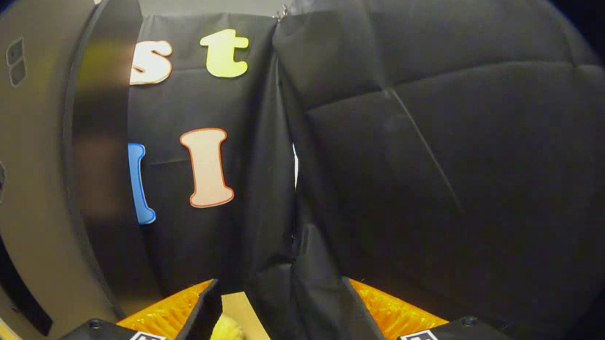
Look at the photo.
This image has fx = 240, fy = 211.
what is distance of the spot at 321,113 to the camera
Roughly 0.575 m.
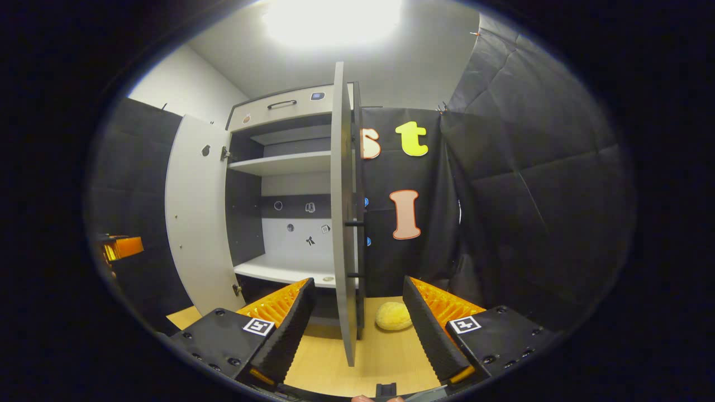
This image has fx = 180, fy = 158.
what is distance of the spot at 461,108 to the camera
Roughly 0.678 m.
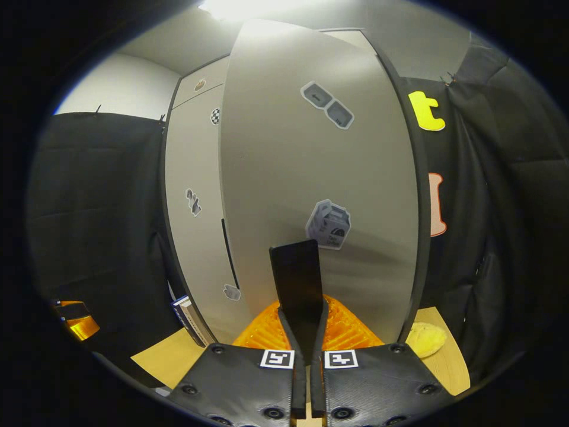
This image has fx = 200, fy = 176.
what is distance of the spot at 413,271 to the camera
Roughly 0.226 m.
